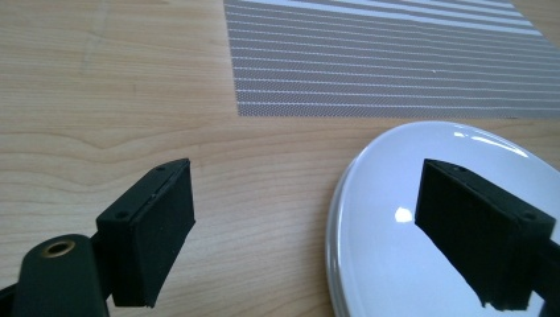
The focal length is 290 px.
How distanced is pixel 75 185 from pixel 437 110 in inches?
11.19

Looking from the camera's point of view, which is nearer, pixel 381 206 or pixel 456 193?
pixel 456 193

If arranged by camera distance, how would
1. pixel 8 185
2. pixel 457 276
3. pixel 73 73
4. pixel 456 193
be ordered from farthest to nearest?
1. pixel 73 73
2. pixel 457 276
3. pixel 8 185
4. pixel 456 193

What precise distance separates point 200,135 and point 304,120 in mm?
78

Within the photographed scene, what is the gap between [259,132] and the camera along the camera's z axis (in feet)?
0.667

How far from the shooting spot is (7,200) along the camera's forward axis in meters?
0.146

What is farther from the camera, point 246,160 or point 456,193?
point 246,160

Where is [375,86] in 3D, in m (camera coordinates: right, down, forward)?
(0.087, -0.066, 0.261)

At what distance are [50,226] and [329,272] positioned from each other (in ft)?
0.472

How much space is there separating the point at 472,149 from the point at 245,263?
0.595 ft

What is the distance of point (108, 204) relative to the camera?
0.155 metres

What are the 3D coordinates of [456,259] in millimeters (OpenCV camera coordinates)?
(52, 30, 84)

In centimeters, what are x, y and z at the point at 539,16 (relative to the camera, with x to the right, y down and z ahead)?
(40.0, -22.0, 44.1)

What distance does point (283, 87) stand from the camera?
0.233 meters

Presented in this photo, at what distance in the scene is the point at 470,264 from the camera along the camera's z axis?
78 millimetres

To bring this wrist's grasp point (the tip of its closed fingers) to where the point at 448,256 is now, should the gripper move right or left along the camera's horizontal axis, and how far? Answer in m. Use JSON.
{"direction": "right", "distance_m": 0.042}

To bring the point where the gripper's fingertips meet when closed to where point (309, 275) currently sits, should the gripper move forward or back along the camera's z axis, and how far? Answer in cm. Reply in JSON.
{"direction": "forward", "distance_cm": 4.4}

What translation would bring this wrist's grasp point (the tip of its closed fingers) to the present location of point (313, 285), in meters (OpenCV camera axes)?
(0.009, 0.062, 0.042)

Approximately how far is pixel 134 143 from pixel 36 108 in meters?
0.064

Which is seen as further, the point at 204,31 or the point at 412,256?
the point at 204,31

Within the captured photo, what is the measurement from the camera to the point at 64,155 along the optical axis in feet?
0.539

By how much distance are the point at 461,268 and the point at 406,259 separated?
9.7 centimetres

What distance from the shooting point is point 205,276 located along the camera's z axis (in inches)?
5.77

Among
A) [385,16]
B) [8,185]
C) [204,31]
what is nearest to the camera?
[8,185]

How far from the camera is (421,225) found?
0.331 feet

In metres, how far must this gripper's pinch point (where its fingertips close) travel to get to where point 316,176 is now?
0.082

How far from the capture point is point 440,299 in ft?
0.539
